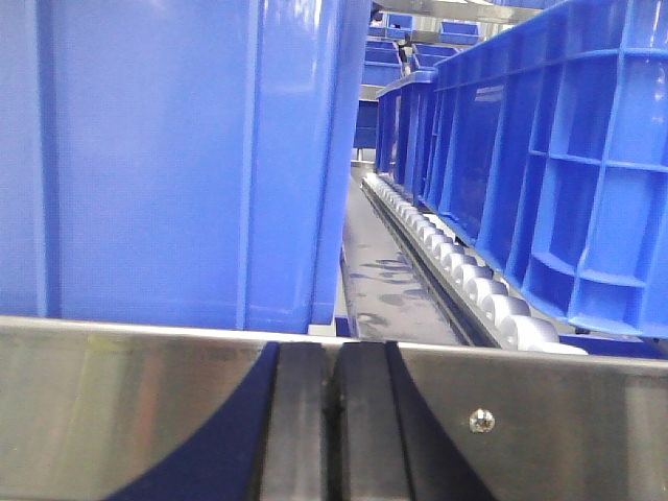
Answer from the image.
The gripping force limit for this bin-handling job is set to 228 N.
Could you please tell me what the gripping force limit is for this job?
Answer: The gripping force limit is 228 N.
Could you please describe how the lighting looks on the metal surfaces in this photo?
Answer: The scene is brightly lit, with shiny reflections on the metal surfaces.
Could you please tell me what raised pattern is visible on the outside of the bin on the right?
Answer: It has raised ribs running up and along its side.
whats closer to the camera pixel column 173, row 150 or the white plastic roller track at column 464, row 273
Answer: pixel column 173, row 150
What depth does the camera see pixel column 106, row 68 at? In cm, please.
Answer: 19.5 cm
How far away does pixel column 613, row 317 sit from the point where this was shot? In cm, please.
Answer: 26.8 cm
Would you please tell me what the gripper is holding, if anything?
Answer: Nothing that can be seen.
